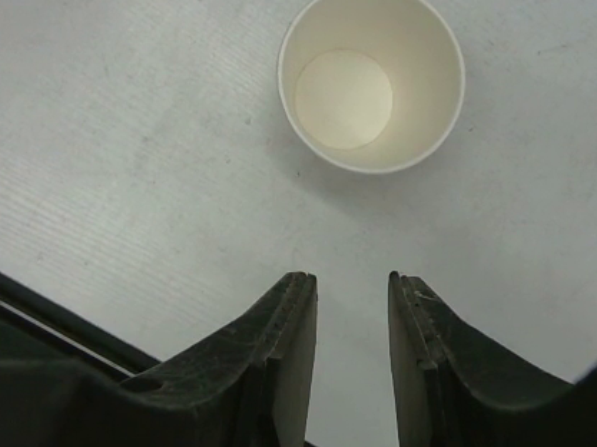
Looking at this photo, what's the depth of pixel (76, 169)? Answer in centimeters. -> about 33 centimeters
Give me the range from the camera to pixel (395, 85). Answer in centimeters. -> about 34 centimeters
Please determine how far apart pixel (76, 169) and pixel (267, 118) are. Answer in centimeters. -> about 11 centimeters
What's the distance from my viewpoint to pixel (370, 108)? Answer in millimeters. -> about 341 millimeters
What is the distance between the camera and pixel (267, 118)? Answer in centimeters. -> about 34 centimeters
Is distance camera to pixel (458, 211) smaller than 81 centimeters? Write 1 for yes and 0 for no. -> 1
